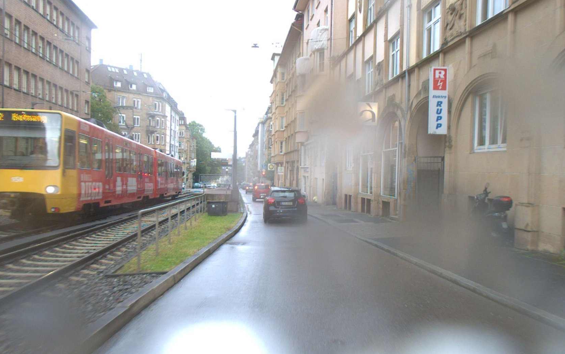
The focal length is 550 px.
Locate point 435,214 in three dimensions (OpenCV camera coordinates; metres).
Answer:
(5.80, 1.35, 20.72)

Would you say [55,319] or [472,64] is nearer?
[55,319]

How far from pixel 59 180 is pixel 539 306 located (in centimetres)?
1426

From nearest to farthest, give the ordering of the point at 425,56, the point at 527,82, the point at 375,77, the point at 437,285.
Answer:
the point at 437,285, the point at 527,82, the point at 425,56, the point at 375,77

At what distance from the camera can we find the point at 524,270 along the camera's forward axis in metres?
9.41

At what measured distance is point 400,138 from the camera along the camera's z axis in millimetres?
22317

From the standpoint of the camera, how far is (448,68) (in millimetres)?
16735

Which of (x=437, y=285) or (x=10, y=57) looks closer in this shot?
(x=437, y=285)

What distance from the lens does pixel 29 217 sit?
17429 mm

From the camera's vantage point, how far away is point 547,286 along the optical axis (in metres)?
8.08

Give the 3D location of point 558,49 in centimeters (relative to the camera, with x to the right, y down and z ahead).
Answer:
(548, -241, 1086)

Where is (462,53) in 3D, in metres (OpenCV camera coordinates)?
(5.24, -3.42, 15.91)

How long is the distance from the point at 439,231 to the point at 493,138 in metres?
3.27

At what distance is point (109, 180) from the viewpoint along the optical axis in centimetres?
2222

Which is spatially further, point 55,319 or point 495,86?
point 495,86

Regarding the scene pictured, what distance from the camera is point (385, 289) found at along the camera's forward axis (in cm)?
818

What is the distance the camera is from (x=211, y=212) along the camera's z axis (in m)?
24.5

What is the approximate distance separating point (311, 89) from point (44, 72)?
2313 centimetres

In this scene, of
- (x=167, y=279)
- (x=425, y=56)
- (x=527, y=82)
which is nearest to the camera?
(x=167, y=279)

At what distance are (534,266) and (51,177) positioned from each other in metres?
13.6

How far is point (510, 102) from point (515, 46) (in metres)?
1.24

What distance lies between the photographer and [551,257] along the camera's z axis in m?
10.6

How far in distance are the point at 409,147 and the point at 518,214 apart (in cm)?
847
